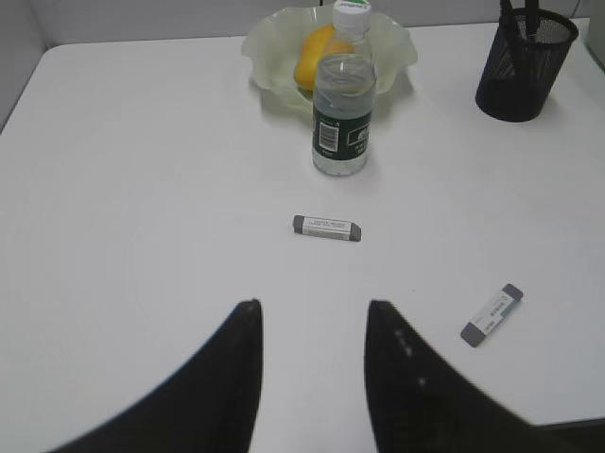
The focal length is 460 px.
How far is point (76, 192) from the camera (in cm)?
47.7
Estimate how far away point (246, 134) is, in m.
0.537
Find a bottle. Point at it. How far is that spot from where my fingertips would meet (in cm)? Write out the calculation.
Where the fingertips would meet: at (313, 346), depth ≈ 12.0 cm
Bottle: at (345, 77), depth ≈ 41.1 cm
Forward = object depth - fingertip depth = 41.1 - 12.0 = 29.1 cm
Right of the fingertips ≈ 3.5 cm
Down from the fingertips ≈ -15.1 cm
Total distance = √(forward² + right² + down²) = √(29.1² + 3.5² + (-15.1)²) = 33.0 cm
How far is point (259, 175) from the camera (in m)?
0.493
